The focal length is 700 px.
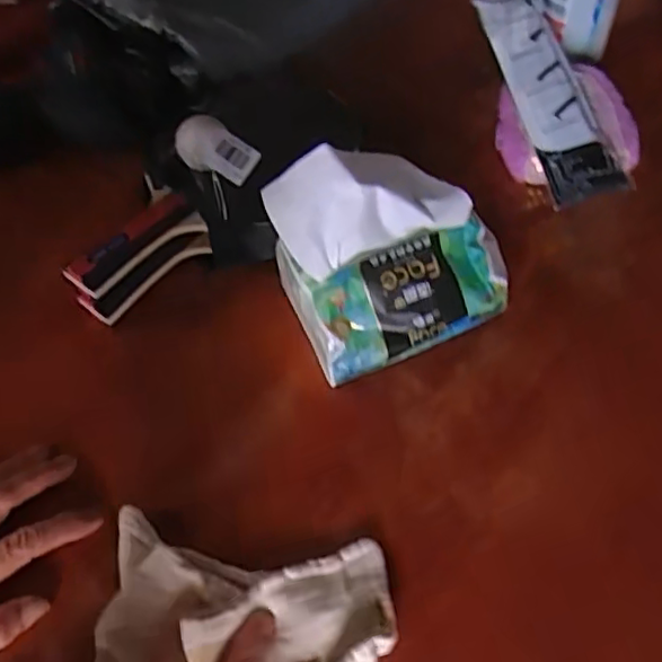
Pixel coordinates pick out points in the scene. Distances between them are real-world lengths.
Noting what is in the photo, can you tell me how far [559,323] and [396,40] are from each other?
0.348 meters

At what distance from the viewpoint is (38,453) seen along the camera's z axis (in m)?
0.453

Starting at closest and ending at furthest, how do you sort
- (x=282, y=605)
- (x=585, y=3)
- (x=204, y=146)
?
(x=282, y=605), (x=204, y=146), (x=585, y=3)

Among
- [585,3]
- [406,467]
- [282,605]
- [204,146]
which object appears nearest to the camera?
[282,605]

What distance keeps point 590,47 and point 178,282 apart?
41.0 centimetres

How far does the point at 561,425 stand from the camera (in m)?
0.441

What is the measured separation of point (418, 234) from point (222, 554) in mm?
230

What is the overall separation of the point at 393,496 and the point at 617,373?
173 millimetres

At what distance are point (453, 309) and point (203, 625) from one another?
9.44 inches

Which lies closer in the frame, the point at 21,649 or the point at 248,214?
the point at 21,649

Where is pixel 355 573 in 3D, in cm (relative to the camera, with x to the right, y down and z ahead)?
(1.4, 14.0, 40.0)

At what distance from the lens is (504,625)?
0.386m

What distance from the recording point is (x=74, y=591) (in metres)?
0.418

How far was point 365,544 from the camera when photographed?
1.334 ft

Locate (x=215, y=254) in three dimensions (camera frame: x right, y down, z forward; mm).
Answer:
(-85, -57, 523)

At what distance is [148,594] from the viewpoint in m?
0.389

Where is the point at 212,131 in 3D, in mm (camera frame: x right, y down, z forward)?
(-84, -143, 504)

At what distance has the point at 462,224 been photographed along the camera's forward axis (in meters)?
0.459

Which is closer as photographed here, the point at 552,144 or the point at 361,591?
the point at 361,591

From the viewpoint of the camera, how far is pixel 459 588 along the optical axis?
15.60 inches

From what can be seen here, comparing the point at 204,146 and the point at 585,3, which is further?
the point at 585,3

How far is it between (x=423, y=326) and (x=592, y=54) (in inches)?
13.34

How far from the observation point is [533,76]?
0.538m
